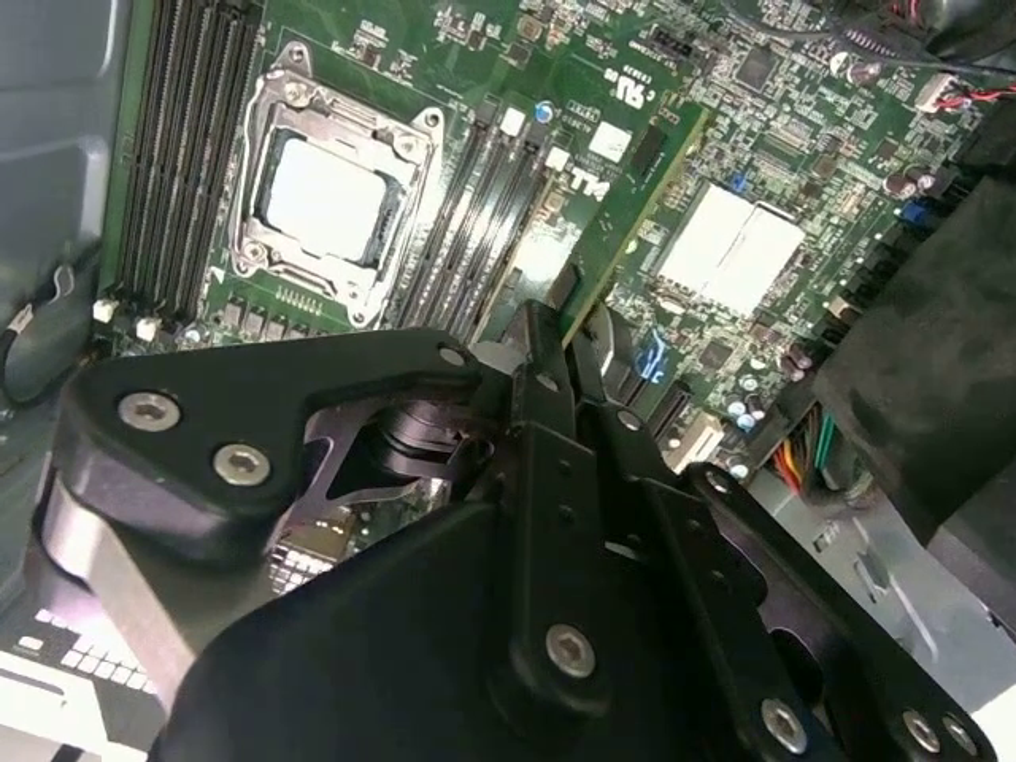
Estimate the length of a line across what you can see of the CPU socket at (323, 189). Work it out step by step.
Real size ≈ 8.3 cm
Opposite edges: (283, 277), (362, 104)
Size in pixels = √((362 − 283)² + (277 − 104)²) = 190 px
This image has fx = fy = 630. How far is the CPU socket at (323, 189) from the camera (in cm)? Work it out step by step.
Depth = focal length × real size / size in pixels = 630 × 8.3 / 190 = 27.5 cm
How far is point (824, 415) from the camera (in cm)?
26.2
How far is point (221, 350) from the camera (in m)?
0.09
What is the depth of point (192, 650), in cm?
6.0
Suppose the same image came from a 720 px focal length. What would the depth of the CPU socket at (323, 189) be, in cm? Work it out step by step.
Depth = focal length × real size / size in pixels = 720 × 8.3 / 190 = 31.5 cm
